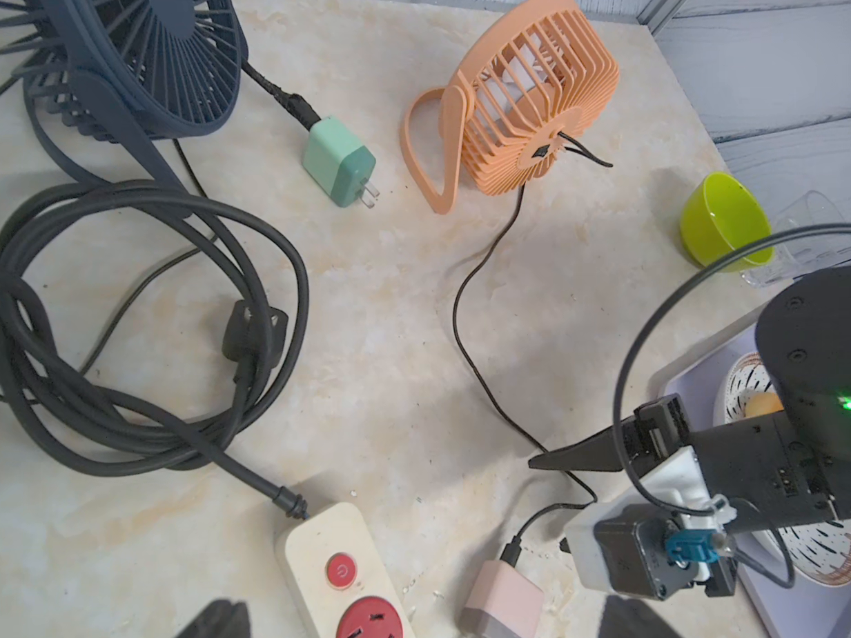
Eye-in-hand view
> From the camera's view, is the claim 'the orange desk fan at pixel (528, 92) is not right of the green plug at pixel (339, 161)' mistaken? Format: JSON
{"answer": "yes"}
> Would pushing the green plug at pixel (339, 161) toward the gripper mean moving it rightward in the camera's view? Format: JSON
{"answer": "yes"}
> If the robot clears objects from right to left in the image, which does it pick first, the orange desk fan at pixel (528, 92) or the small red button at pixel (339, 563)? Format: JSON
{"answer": "the orange desk fan"}
